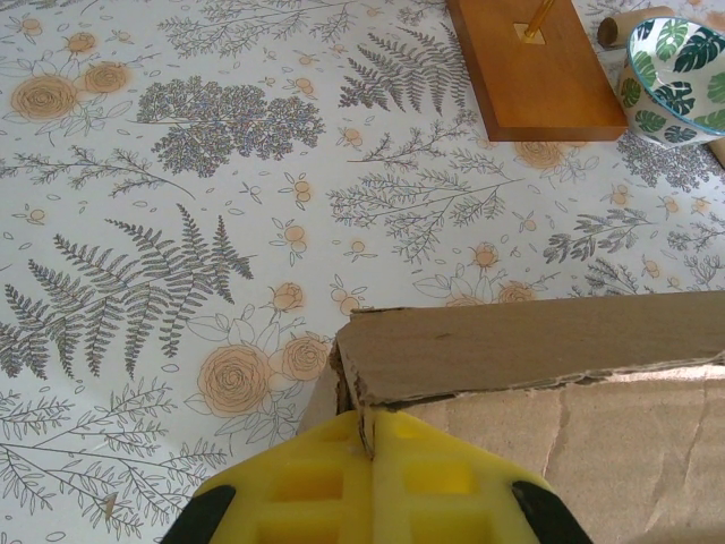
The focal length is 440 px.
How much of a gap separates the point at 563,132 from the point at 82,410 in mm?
383

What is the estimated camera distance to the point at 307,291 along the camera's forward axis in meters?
0.278

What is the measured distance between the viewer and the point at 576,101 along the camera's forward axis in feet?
1.194

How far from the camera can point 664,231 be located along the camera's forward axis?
0.347 meters

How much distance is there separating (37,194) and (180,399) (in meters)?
0.160

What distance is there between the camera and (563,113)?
1.169 ft

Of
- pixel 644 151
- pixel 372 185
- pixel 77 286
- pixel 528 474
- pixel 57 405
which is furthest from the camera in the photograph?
pixel 644 151

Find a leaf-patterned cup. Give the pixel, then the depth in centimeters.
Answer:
(677, 69), 39.1 centimeters

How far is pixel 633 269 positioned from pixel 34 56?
0.464 m

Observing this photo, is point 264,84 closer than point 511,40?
Yes

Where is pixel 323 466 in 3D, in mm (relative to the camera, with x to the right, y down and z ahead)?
(-7, 31, 71)

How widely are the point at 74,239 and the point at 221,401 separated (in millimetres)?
135

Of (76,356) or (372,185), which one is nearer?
(76,356)

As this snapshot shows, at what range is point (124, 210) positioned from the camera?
27.9 centimetres

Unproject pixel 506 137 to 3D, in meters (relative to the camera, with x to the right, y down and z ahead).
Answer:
(0.112, -0.108, 0.352)

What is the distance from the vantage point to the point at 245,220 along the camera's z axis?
0.951 ft

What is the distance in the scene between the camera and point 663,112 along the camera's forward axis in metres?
0.329

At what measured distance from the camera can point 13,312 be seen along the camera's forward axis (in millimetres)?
244
